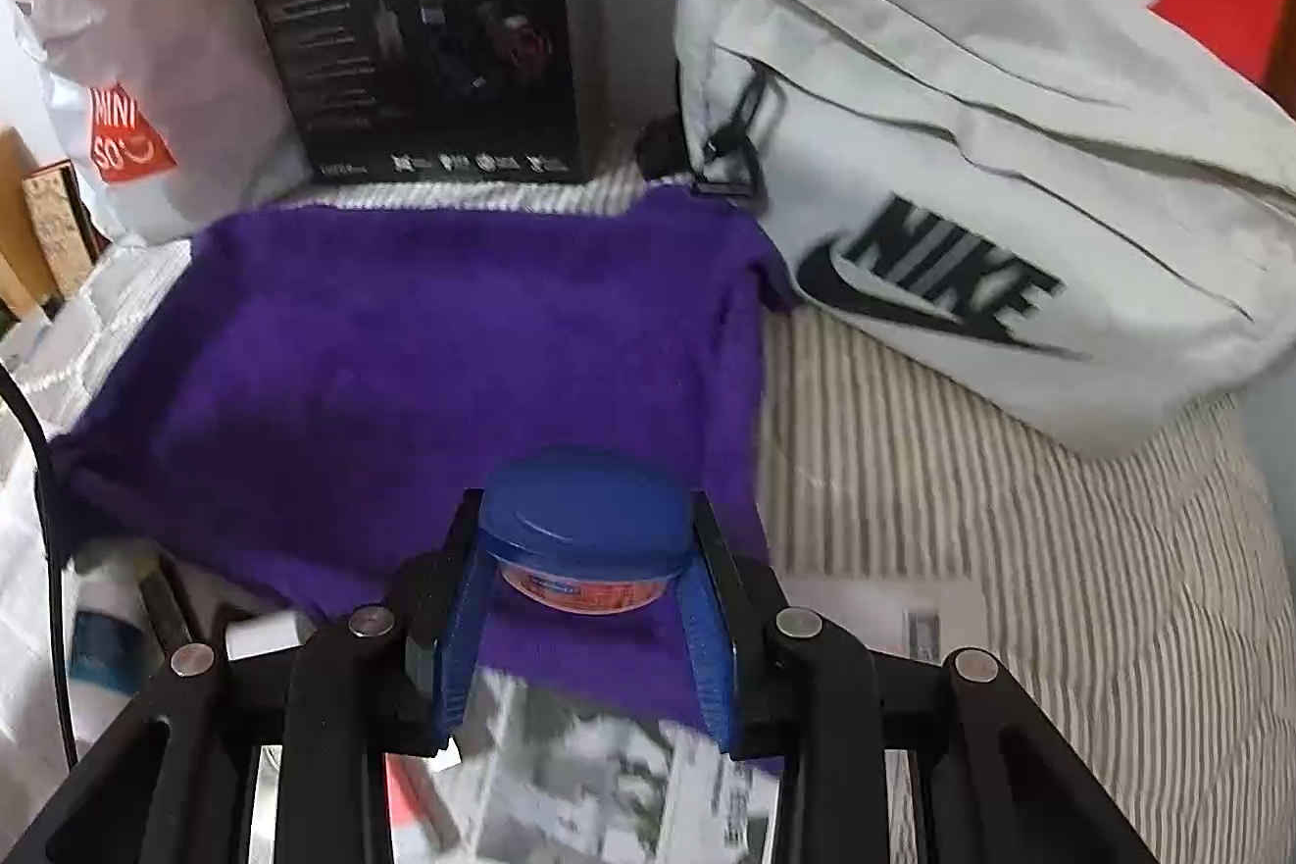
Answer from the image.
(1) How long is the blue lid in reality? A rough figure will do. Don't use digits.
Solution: Four centimetres
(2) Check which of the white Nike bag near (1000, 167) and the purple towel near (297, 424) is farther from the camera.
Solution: The purple towel
